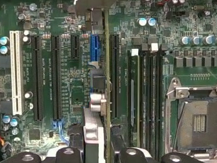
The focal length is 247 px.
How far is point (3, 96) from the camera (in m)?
0.261
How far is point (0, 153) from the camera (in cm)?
25.2
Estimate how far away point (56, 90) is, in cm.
25.4
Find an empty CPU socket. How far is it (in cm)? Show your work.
Location: (200, 122)
Opposite edges: (199, 86), (199, 153)
Size in the image = 153 - 86 = 67 px
True size: about 7.6 cm
Distance from the camera = focal length * true size / size in the image = 247 * 7.6 / 67 = 28.0 cm
